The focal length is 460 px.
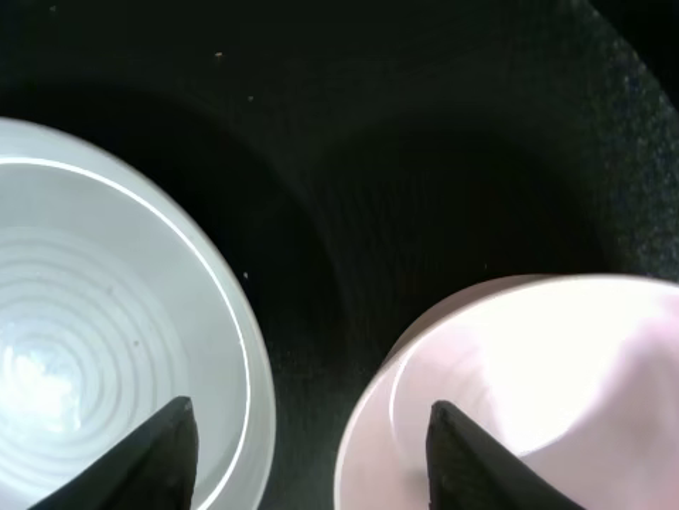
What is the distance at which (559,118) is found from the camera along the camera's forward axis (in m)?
0.144

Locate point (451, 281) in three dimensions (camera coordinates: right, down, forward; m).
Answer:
(0.037, 0.009, 0.157)

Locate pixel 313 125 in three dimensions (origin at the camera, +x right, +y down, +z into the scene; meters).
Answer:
(-0.009, -0.042, 0.149)

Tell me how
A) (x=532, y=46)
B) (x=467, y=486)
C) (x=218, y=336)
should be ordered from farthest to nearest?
1. (x=218, y=336)
2. (x=532, y=46)
3. (x=467, y=486)

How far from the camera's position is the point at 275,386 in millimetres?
168

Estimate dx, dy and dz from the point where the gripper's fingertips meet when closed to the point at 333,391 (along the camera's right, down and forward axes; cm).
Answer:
(0.5, 1.5, 7.3)

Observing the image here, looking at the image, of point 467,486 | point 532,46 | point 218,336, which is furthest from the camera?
point 218,336

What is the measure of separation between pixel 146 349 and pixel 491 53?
15.3 cm

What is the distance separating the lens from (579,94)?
0.142 metres

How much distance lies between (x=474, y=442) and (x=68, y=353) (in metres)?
0.155

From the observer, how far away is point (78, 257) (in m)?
0.158

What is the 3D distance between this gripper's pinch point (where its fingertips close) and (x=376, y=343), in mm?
71

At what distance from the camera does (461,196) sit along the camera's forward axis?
0.151m

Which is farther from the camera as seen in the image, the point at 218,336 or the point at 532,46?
the point at 218,336

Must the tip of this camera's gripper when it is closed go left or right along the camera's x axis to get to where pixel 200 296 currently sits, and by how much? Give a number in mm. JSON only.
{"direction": "left", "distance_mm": 41}

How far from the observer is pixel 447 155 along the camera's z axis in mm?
148

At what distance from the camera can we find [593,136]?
14.5cm

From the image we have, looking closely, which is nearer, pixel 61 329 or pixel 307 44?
pixel 307 44

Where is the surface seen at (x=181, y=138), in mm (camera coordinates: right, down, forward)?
(-53, -39, 151)

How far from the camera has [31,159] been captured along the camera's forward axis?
5.66 inches

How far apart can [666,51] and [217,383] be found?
6.87 inches

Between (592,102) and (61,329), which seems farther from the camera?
(61,329)

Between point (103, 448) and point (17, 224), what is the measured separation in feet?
0.302

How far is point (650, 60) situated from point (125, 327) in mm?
188

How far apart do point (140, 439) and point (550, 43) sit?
14.8 centimetres

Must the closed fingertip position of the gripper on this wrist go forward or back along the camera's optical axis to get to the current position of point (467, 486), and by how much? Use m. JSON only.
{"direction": "back", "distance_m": 0.022}

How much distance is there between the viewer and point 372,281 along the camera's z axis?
15.8cm
